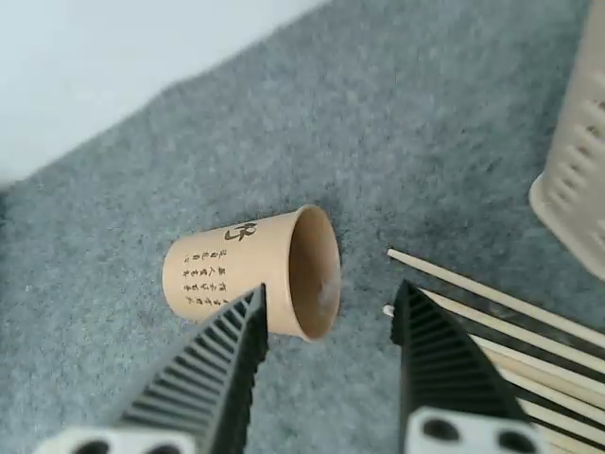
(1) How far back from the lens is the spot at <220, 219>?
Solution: Roughly 310 mm
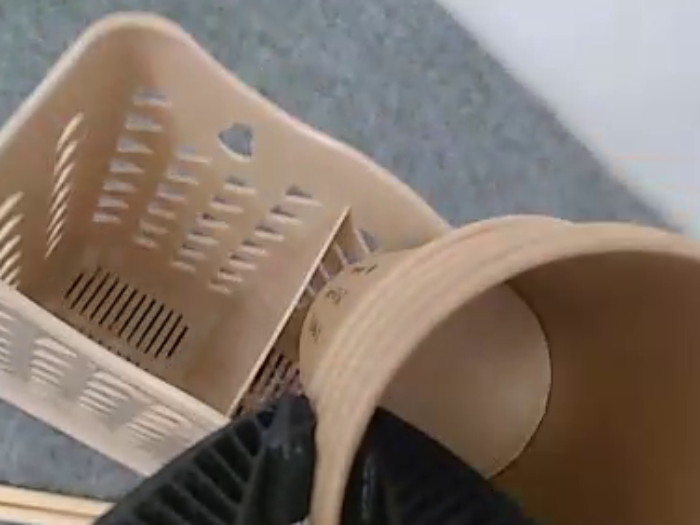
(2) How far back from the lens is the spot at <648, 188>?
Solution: Roughly 461 mm
